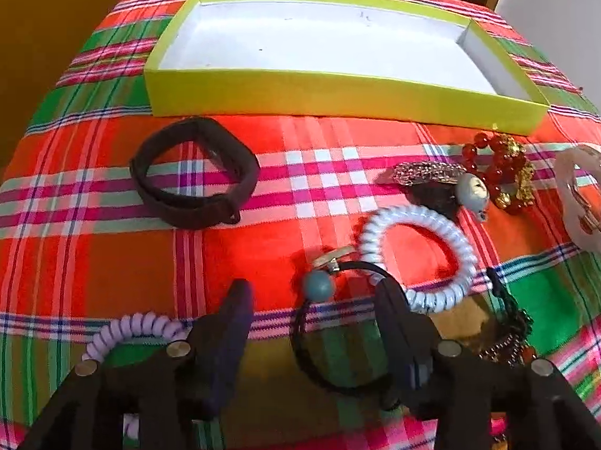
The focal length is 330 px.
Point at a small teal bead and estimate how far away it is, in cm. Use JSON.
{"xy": [318, 288], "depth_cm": 12.3}
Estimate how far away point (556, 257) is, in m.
0.153
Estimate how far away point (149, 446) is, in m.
0.043
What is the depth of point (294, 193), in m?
0.158
